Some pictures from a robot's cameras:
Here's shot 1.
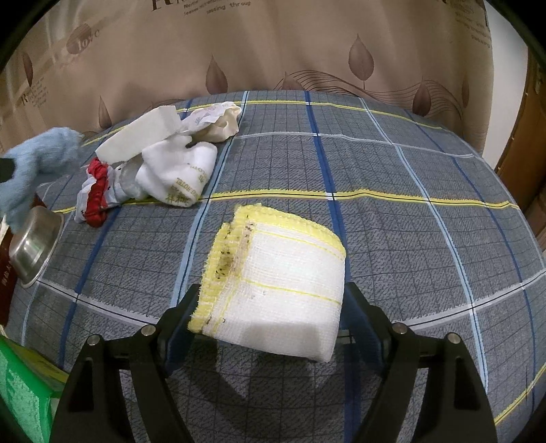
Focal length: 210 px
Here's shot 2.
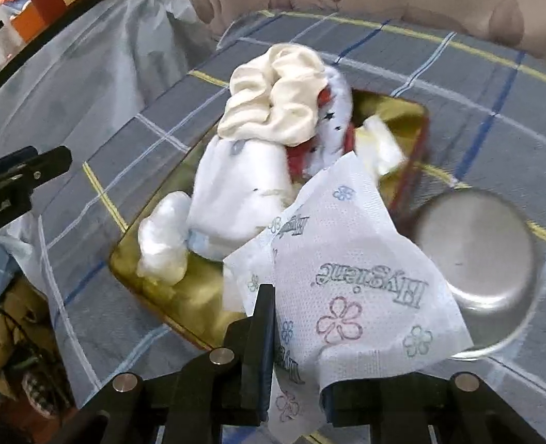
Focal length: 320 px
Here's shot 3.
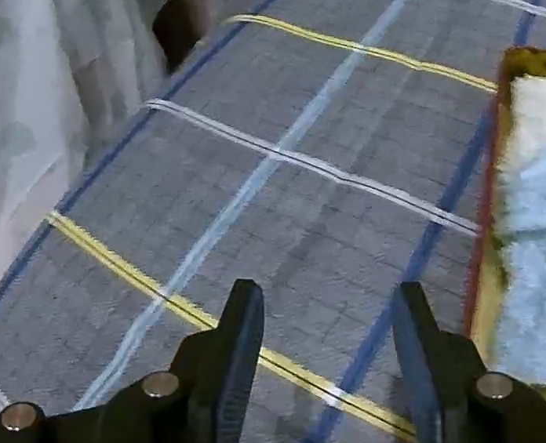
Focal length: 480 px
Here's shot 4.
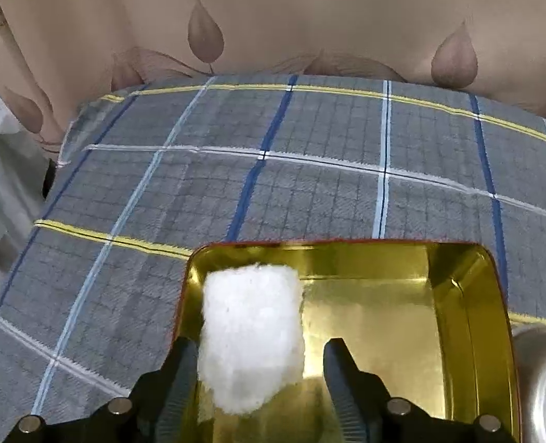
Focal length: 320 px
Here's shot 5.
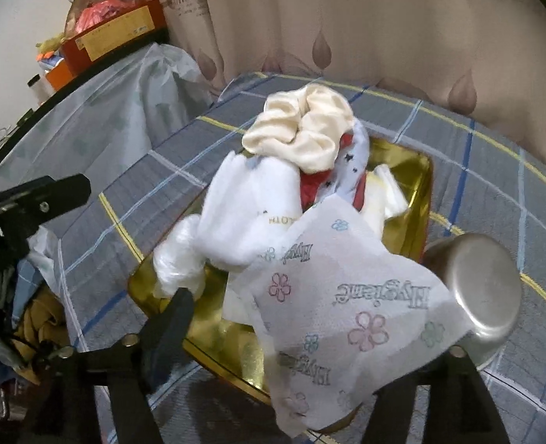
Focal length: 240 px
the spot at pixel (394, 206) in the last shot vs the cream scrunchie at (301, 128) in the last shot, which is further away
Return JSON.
{"value": "spot at pixel (394, 206) in the last shot"}
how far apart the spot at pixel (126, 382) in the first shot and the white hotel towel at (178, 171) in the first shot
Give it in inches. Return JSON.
{"value_in": 6.1}
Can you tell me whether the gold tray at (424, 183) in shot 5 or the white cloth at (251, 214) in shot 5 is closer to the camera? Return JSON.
{"value": "white cloth"}
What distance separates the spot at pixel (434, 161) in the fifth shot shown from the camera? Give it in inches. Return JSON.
{"value_in": 9.5}
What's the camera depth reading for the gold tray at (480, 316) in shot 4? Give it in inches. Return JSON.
{"value_in": 5.9}
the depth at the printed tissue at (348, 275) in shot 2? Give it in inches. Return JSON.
{"value_in": 3.6}
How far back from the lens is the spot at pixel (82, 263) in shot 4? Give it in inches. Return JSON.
{"value_in": 9.1}
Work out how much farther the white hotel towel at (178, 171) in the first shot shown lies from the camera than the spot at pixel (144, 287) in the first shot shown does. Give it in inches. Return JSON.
{"value_in": 1.0}
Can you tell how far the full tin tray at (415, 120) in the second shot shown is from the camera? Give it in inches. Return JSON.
{"value_in": 9.2}
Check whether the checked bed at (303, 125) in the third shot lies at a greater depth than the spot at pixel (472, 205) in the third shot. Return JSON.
{"value": true}
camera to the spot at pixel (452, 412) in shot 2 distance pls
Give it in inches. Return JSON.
{"value_in": 2.3}
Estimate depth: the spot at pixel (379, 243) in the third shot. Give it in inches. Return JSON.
{"value_in": 9.5}
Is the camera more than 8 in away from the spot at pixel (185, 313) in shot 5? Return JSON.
{"value": false}
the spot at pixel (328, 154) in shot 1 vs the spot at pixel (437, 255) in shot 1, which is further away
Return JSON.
{"value": "spot at pixel (328, 154) in shot 1"}
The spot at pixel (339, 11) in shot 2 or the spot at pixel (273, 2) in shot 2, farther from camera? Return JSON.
{"value": "spot at pixel (273, 2) in shot 2"}
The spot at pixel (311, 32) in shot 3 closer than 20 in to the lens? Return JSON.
{"value": true}
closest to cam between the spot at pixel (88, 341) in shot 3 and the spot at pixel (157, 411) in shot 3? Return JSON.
{"value": "spot at pixel (157, 411) in shot 3"}
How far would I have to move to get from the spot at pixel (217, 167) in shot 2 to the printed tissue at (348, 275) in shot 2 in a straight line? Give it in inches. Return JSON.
{"value_in": 5.6}
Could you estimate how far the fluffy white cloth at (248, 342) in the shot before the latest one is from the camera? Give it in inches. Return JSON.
{"value_in": 5.6}
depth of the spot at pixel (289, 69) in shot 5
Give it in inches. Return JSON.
{"value_in": 18.8}
